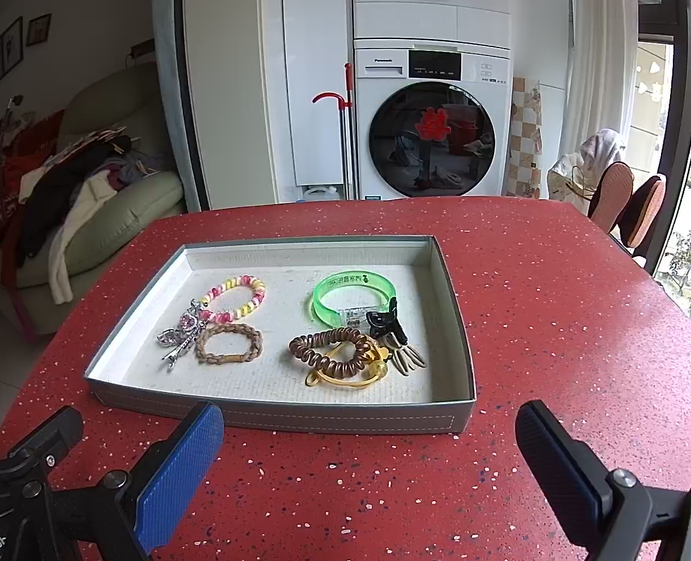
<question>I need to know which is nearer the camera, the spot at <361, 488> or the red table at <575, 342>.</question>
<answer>the spot at <361, 488></answer>
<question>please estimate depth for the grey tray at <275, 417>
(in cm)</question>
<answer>20.4 centimetres</answer>
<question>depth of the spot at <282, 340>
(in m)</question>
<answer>0.286 metres</answer>
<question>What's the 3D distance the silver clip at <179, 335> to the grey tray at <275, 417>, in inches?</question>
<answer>5.5 inches</answer>
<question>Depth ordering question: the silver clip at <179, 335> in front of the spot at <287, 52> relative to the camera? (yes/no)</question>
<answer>yes</answer>
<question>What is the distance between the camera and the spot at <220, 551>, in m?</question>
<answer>0.145 metres</answer>
